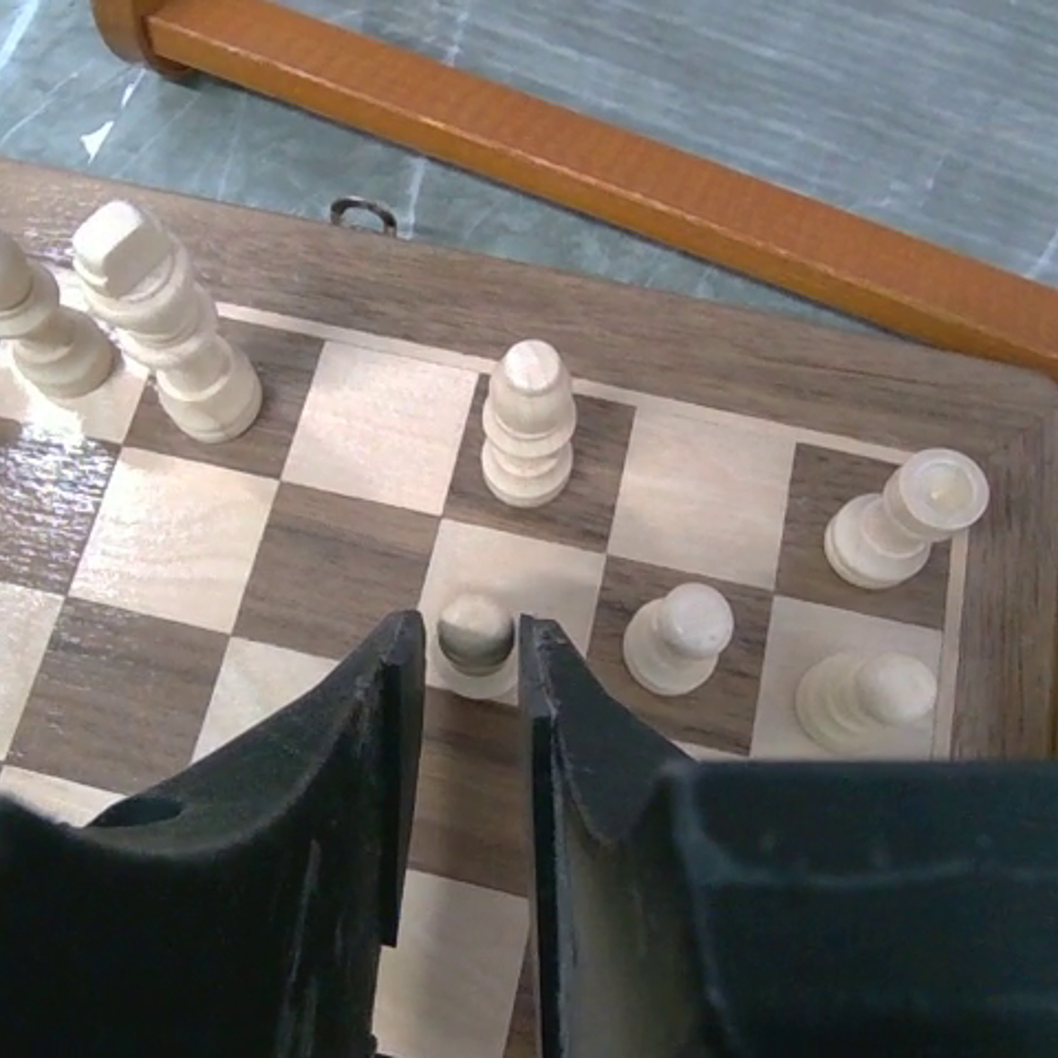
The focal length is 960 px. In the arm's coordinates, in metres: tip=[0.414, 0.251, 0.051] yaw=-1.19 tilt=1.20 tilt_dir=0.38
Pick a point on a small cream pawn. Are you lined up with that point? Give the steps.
Small cream pawn: pixel (474, 629)
Going straight down, the gripper lands at: (469, 644)
Offset right in the image ≈ 0.001 m
Offset up in the image ≈ 0.002 m
Image right, in the arm's axes = (cos(yaw), sin(yaw)) = (cos(-1.19), sin(-1.19)) = (0.372, -0.928)
Image up, in the arm's axes = (-sin(yaw), cos(yaw)) = (0.928, 0.372)
Move = offset right × image right + offset up × image up = 0.001 × (0.372, -0.928) + 0.002 × (0.928, 0.372) = (0.002, 0.000) m
Target = tip + move = (0.414, 0.251) + (0.002, 0.000) = (0.416, 0.251) m
Length of the move = √(0.002² + 0.000²) = 0.002 m
Lined up (within 0.02 m)? 0.002 < 0.02, so yes
